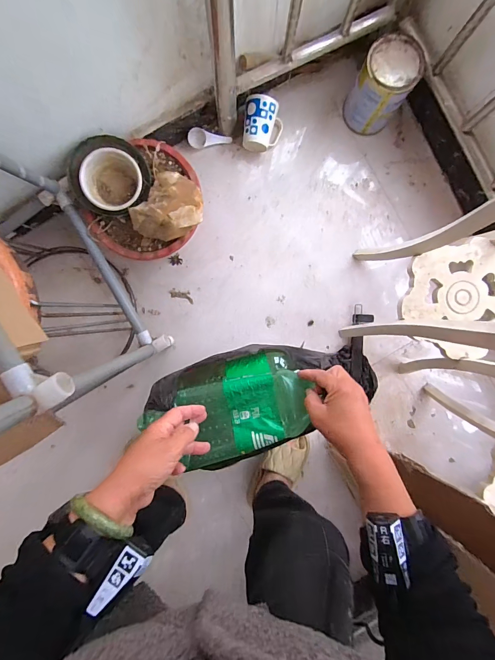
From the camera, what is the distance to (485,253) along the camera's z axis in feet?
2.156

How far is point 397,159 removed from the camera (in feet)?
2.916

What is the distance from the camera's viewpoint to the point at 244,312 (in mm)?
903

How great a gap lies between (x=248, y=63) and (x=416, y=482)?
0.925m

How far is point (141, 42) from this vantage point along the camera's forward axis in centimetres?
58.4

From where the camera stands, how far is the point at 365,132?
2.853ft

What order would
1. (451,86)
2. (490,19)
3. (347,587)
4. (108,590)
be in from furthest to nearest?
(451,86) → (490,19) → (347,587) → (108,590)

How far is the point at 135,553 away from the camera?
334 millimetres

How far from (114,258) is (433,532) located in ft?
2.777

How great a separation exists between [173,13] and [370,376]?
85.9 centimetres

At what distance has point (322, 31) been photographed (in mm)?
687

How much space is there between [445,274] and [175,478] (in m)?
0.811

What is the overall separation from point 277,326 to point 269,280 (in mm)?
124

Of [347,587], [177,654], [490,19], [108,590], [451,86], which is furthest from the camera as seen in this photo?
[451,86]

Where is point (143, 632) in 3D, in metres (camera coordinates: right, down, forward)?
(-0.084, 0.244, 0.272)

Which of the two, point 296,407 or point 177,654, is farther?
point 296,407

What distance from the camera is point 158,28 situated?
573mm

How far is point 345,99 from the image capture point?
0.868 m

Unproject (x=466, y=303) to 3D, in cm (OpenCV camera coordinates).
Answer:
(42.9, -5.2, 66.2)

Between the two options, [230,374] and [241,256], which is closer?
[230,374]

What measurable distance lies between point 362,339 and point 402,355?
0.117 meters

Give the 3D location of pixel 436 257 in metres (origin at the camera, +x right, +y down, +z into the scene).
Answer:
(0.366, -0.140, 0.653)

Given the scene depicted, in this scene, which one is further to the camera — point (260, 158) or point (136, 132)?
point (260, 158)
